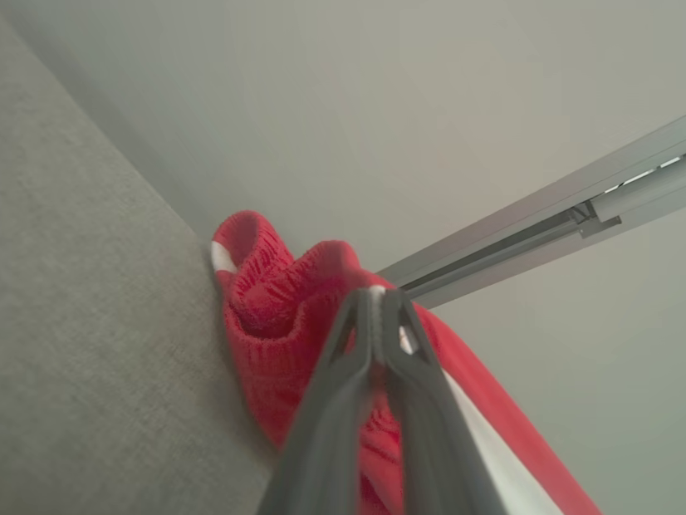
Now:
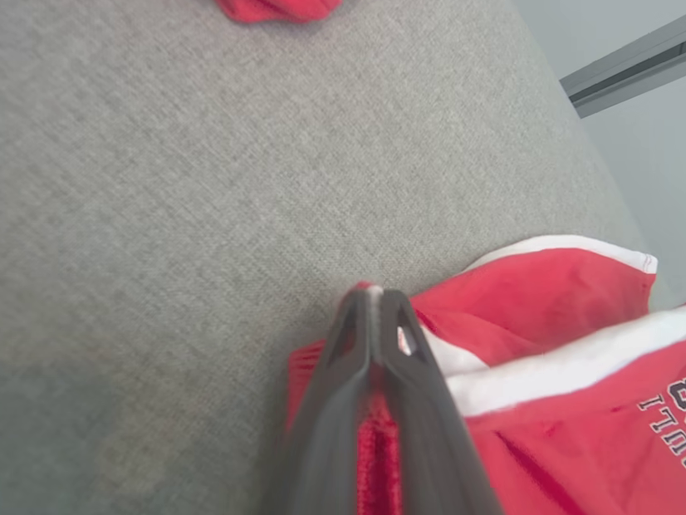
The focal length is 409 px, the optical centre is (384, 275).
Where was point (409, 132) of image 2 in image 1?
out of view
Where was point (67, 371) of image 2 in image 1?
out of view
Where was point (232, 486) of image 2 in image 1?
out of view
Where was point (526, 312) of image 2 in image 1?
out of view
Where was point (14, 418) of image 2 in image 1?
out of view
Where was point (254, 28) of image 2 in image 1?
out of view
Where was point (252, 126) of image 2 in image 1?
out of view
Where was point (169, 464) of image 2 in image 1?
out of view
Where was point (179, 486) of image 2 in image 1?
out of view
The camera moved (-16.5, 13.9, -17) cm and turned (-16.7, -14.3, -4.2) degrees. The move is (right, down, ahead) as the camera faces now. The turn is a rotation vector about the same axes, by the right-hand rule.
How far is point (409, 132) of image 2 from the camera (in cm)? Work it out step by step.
Same point in image 1: out of view, so can't triangulate
Estimated depth ~ 16.4 cm
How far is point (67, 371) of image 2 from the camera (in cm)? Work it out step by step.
Same point in image 1: out of view, so can't triangulate
Estimated depth ~ 8.7 cm
